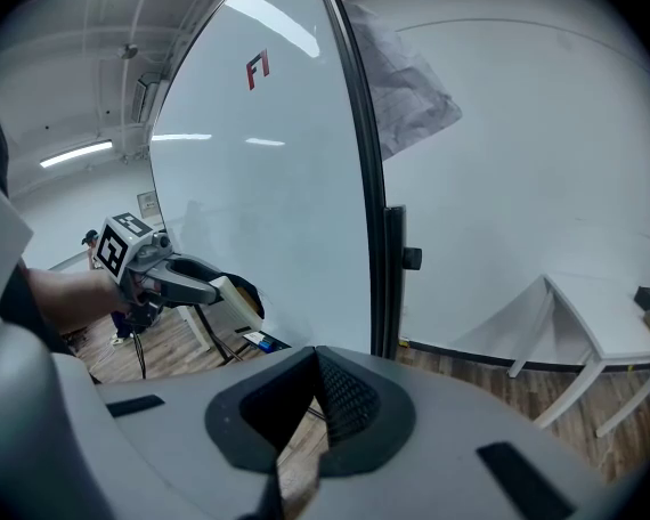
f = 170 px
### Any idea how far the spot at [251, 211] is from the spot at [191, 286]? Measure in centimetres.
17.3 cm

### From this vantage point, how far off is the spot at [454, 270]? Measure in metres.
Around 0.918 m.

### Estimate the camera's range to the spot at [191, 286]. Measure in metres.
The depth is 0.180 m.

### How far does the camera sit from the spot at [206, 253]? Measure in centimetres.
The spot at [206, 253] sits about 50.2 cm away.

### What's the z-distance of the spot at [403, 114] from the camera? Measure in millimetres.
152 mm, roughly.

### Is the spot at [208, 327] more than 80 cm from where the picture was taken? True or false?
True.

